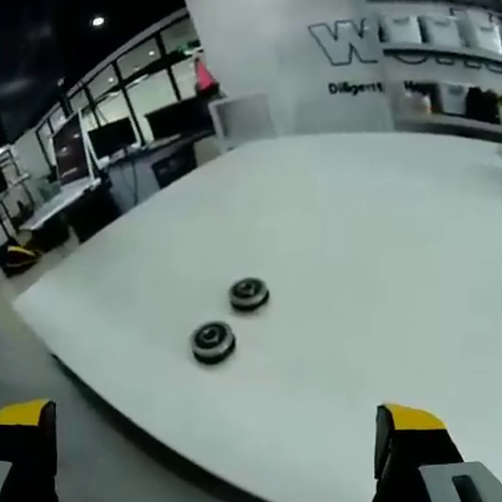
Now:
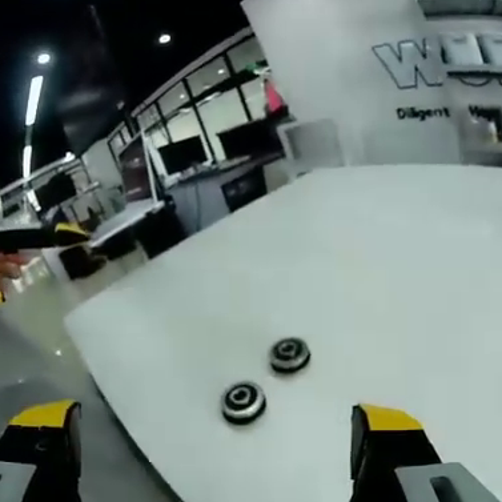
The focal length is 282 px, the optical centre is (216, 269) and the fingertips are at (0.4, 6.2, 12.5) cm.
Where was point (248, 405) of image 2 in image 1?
[218, 343]
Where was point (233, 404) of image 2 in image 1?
[204, 343]
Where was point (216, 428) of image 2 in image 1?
[189, 369]
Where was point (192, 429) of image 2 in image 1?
[165, 376]
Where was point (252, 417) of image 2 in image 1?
[223, 354]
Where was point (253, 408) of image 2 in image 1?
[224, 345]
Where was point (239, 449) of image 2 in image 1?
[217, 387]
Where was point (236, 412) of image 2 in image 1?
[207, 350]
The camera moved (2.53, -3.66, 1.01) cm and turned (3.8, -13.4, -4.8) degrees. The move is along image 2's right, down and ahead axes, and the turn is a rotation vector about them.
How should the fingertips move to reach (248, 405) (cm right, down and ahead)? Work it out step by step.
Match in image 1: (218, 343)
Lens distortion: too large to triangulate
Depth ≈ 22.9 cm
Right of the camera ≈ 2.8 cm
Down from the camera ≈ 12.1 cm
Offset = (right, down, depth) − fingertips = (2.8, 12.1, 22.9) − (0.4, 6.2, 12.5) = (2.4, 5.9, 10.4) cm
Would the fingertips close on that exact spot? no
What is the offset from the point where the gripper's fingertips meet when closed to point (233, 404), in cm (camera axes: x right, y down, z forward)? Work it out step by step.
Match in image 1: (204, 343)
Lens distortion: too large to triangulate
Depth ≈ 23.6 cm
Right of the camera ≈ 1.6 cm
Down from the camera ≈ 12.2 cm
Offset = (right, down, depth) − fingertips = (1.6, 12.2, 23.6) − (0.4, 6.2, 12.5) = (1.2, 6.0, 11.1) cm
Would the fingertips close on that exact spot? no
